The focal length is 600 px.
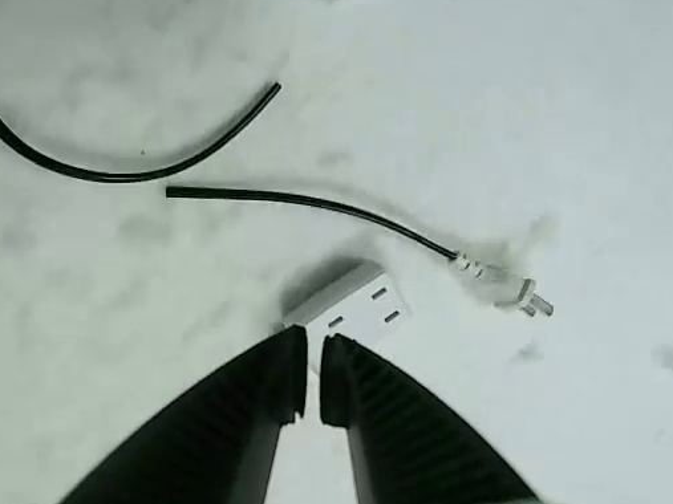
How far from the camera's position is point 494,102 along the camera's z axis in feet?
0.926

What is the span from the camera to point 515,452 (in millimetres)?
310

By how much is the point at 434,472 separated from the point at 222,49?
0.198 m

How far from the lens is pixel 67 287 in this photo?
234 millimetres

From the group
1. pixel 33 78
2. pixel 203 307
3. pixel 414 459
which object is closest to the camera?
pixel 414 459

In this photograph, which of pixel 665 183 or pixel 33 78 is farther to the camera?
pixel 665 183

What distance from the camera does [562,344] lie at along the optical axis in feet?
1.023

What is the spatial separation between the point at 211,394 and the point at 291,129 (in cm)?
16.6

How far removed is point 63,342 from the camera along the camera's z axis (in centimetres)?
23.6

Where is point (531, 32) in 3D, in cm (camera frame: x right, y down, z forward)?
(9.1, -10.2, 28.4)

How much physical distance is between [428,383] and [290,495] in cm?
8.2

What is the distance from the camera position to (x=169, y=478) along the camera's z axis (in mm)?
86

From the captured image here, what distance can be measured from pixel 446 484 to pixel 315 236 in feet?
0.597

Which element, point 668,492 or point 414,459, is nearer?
point 414,459

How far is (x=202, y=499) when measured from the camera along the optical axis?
0.083 metres

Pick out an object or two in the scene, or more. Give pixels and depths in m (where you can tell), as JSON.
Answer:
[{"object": "bench", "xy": [651, 100], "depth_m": 0.311}, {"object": "white socket block", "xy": [353, 301], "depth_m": 0.254}, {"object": "loose two-prong plug", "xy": [506, 288], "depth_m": 0.297}, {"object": "thin black cord", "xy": [307, 200]}]

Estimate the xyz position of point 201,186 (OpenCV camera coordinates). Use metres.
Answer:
(-0.055, -0.027, 0.245)

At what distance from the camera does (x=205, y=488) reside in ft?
0.280
